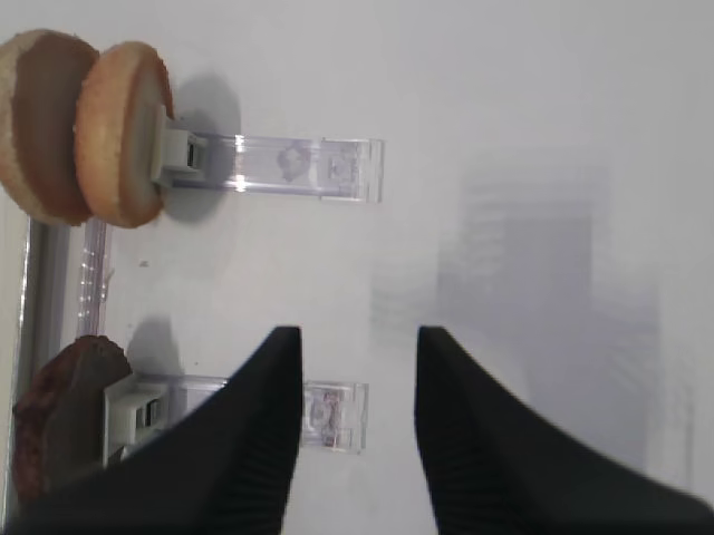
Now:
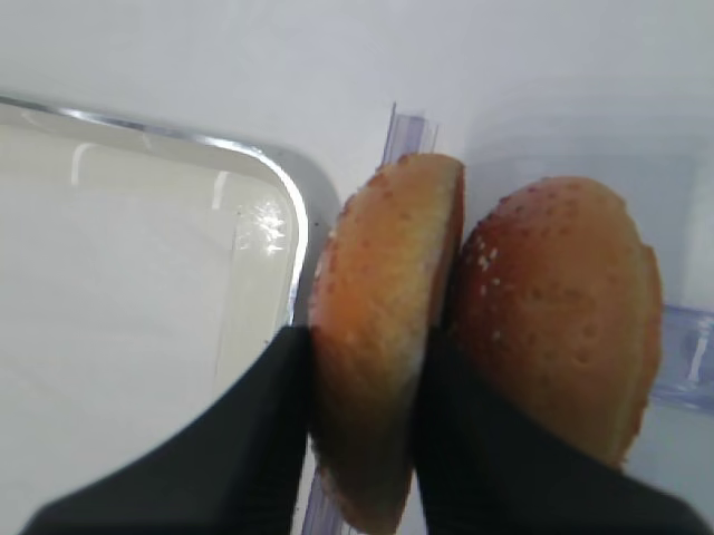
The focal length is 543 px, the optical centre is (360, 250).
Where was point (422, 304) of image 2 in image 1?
[8, 69]
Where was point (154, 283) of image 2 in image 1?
out of view
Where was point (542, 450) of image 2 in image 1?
on the gripper
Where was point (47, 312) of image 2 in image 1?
out of view
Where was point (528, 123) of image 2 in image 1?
[170, 47]
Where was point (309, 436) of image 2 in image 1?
on the gripper
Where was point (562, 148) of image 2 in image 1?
[191, 59]
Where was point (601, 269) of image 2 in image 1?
[109, 62]
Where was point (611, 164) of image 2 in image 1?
[219, 64]
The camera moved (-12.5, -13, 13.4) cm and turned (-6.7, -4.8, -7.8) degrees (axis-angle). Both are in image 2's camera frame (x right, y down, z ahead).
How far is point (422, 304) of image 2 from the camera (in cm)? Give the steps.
In image 1: (8, 69)
Lens distortion: small
Without the rotation = (8, 69) rotated by (6.7, 4.8, 7.8) degrees = (85, -38)
Parallax in y = -38 - 304 = -342 px
Pixels from centre = -38 - 250 = -288 px
Depth = (focal length · move down - pixels from centre · move ahead) / parallax = (543 · (-13) - (-288) · 13.4) / (-342) = (-7059 - (-3859.2)) / (-342) = -3199.8 / (-342) = 9.4 cm
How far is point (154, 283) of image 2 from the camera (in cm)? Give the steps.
In image 1: out of view, so can't triangulate
Depth by eye ≈ 21.1 cm
